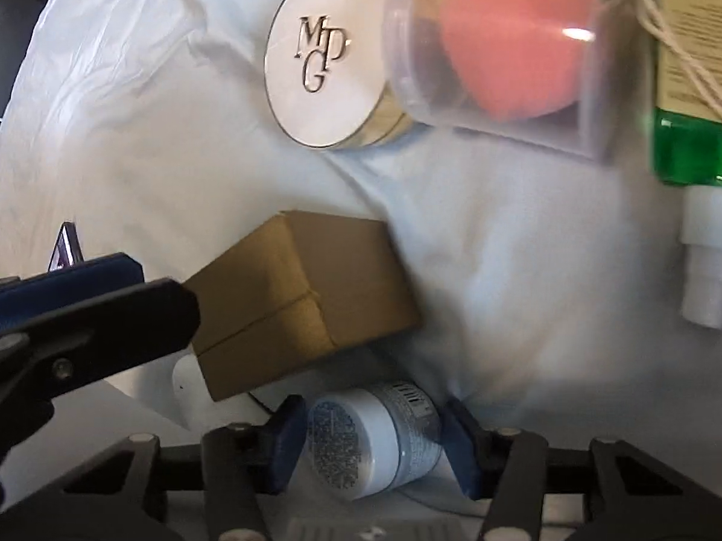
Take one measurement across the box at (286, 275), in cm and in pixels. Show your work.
Real span ≈ 4.2 cm
Edges: (266, 221), (318, 359)
Apparent span = sqrt((318 - 266)^2 + (359 - 221)^2) = 147 px
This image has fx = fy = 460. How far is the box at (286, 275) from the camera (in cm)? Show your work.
Depth = focal length * real span / apparent span = 460 * 4.2 / 147 = 13.1 cm
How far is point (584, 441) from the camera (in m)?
0.127
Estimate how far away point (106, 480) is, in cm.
7.1
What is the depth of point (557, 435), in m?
0.132
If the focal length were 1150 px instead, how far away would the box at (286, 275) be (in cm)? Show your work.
Depth = focal length * real span / apparent span = 1150 * 4.2 / 147 = 32.9 cm
